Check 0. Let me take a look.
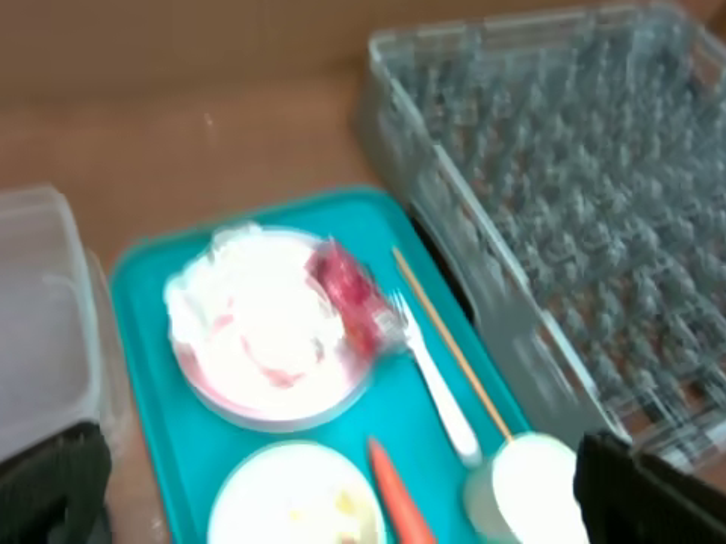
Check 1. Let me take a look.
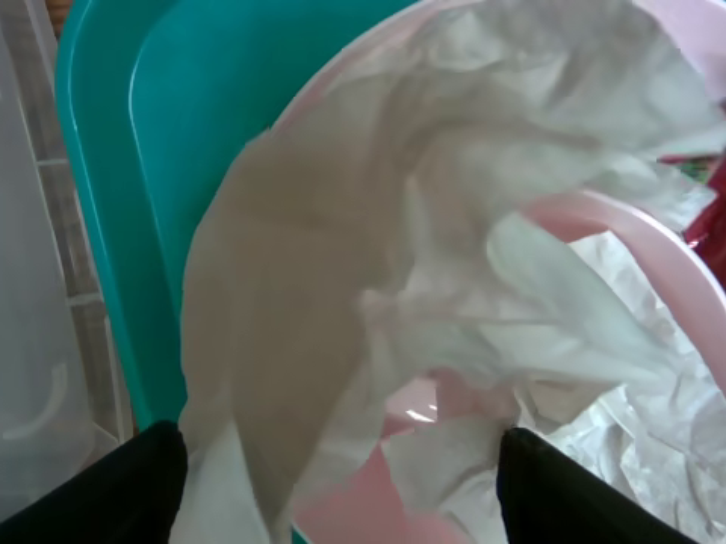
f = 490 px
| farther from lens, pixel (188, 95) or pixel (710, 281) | Pixel (188, 95) |
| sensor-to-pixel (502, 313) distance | 10.3 centimeters |
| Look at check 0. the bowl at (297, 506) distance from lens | 36.8 centimeters |
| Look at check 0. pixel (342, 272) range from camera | 45.9 centimeters |
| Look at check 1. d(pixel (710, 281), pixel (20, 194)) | 20.0 centimeters |
